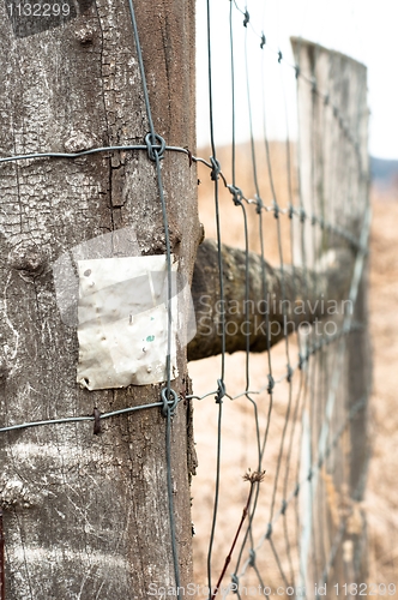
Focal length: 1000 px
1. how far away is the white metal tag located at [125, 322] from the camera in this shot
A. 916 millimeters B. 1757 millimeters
A
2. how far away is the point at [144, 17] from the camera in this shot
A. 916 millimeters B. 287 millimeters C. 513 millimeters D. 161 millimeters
A
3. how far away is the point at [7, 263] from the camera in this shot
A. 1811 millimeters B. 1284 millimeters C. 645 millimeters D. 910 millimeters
D
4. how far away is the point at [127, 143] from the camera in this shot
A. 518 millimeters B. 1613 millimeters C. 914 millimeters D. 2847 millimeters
C
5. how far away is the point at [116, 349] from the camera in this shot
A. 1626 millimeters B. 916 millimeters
B
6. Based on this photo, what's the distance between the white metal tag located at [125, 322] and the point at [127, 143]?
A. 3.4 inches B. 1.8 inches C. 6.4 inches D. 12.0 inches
C
